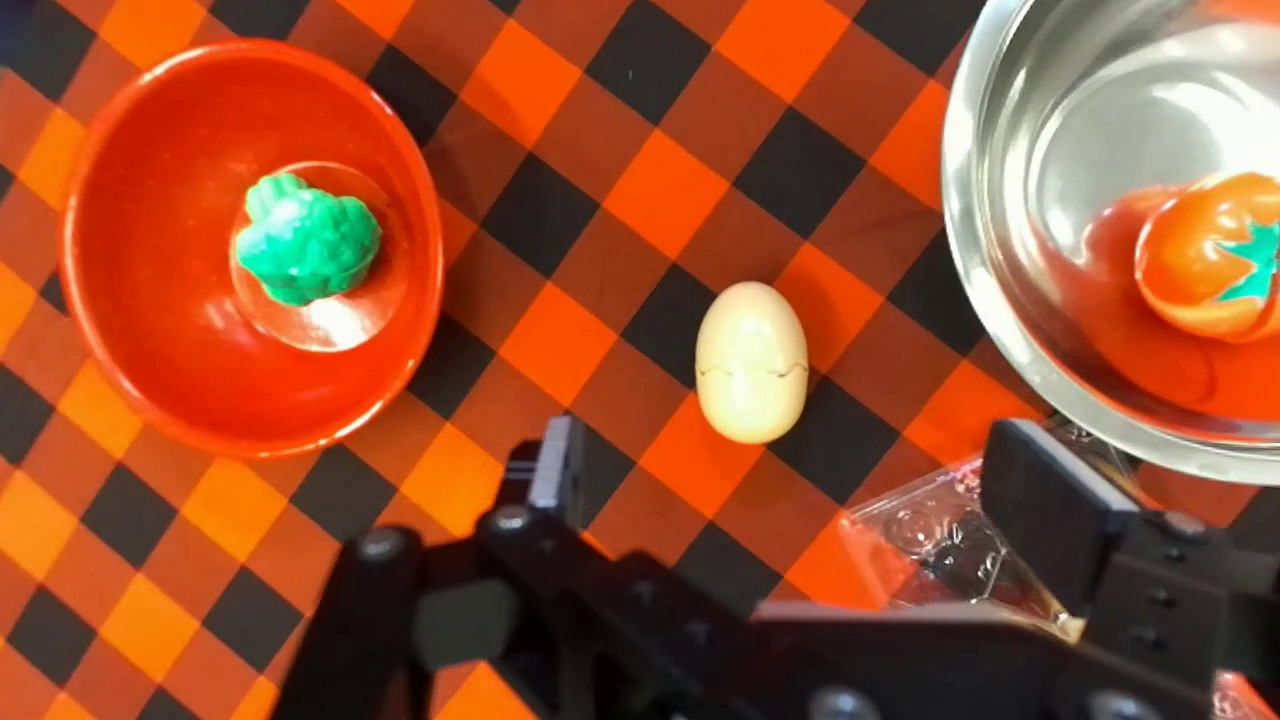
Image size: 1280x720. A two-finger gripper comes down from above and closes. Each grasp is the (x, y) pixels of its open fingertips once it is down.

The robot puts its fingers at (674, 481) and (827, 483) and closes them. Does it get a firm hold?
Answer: No

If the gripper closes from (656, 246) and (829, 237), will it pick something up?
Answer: No

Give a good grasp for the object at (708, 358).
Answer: [[673, 358], [829, 359]]

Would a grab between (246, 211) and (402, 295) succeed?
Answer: Yes

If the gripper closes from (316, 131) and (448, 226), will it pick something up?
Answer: No

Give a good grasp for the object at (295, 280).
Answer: [[322, 332], [328, 170]]

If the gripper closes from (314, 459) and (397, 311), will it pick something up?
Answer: No

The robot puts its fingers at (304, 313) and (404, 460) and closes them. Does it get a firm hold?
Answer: Yes

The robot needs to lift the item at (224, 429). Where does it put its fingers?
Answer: [[264, 201], [349, 13]]

